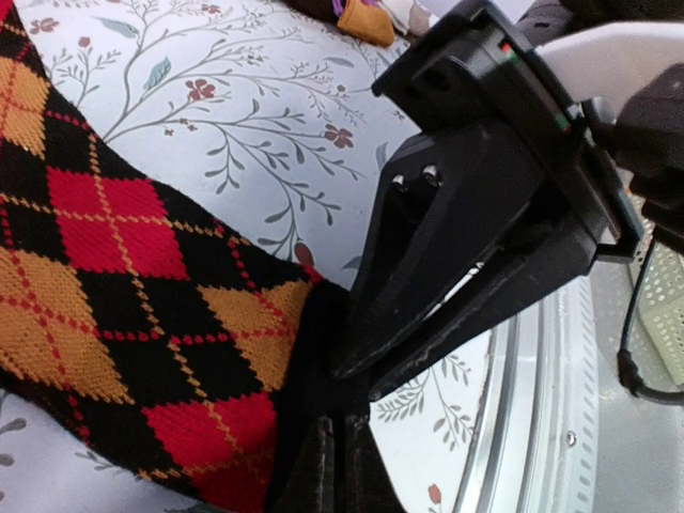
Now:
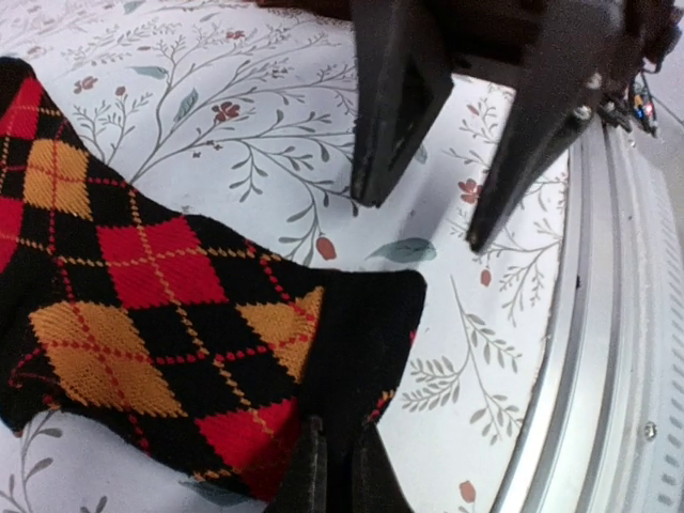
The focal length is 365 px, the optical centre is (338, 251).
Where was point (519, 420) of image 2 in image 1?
[471, 428]
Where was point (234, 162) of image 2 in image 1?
[210, 148]
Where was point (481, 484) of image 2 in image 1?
[445, 487]
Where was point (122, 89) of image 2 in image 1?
[86, 40]
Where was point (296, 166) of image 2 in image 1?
[272, 163]
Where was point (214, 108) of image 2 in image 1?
[188, 83]
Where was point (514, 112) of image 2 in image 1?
moved
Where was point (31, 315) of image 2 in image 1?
out of view
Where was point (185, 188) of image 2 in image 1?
[156, 168]
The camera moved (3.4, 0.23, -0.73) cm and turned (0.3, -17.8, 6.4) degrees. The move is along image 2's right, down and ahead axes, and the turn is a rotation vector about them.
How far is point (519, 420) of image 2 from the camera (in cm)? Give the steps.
Match in image 1: (471, 428)
Lens distortion: too large to triangulate
Estimated depth ≈ 11.8 cm
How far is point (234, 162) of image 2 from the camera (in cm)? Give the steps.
Match in image 1: (210, 148)
Lens distortion: too large to triangulate
Estimated depth ≈ 15.2 cm
